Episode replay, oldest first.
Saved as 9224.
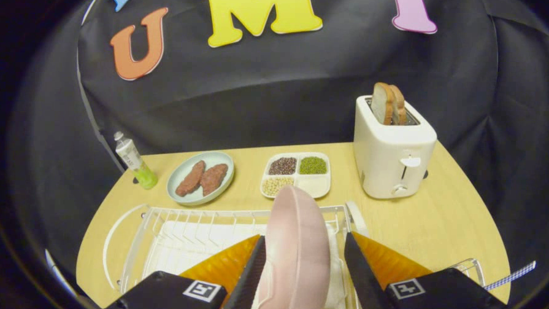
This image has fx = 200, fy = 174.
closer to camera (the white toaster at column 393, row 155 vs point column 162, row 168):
The white toaster at column 393, row 155
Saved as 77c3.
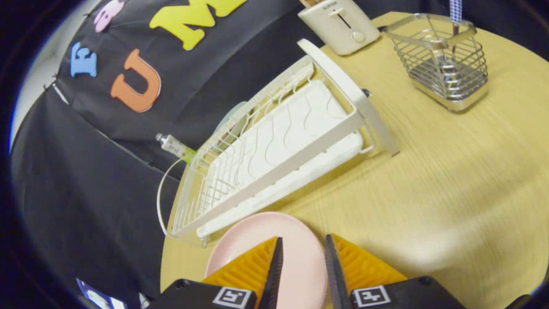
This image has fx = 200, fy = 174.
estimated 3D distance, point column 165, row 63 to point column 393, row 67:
835 millimetres
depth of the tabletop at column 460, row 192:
103 millimetres
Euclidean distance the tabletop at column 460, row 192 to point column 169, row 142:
702 millimetres
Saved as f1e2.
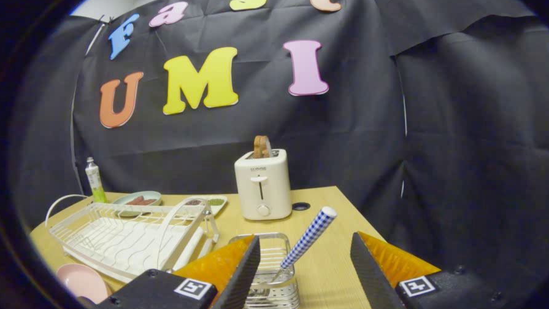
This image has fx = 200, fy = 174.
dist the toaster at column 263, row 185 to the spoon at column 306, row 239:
292 millimetres
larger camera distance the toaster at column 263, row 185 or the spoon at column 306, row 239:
The toaster
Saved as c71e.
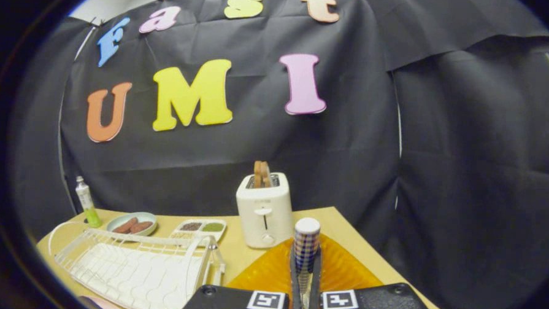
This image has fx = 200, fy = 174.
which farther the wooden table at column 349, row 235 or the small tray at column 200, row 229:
The small tray
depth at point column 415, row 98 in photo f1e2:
622 millimetres
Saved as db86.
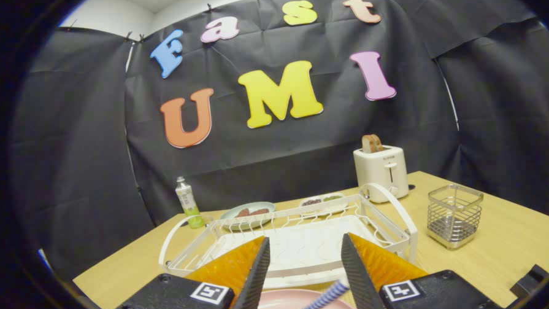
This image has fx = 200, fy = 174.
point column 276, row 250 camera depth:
365 millimetres
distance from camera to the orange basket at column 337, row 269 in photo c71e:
86 millimetres
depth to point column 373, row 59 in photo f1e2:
719 millimetres
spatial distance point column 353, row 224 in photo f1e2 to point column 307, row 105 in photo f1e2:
571 millimetres
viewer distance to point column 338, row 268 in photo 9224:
247 millimetres
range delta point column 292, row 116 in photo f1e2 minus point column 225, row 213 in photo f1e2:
253 millimetres
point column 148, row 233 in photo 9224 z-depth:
371 millimetres
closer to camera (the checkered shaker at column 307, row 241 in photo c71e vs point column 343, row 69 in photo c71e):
The checkered shaker at column 307, row 241 in photo c71e
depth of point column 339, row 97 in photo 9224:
581 millimetres
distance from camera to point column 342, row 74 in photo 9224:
535 millimetres
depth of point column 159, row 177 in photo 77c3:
993 millimetres
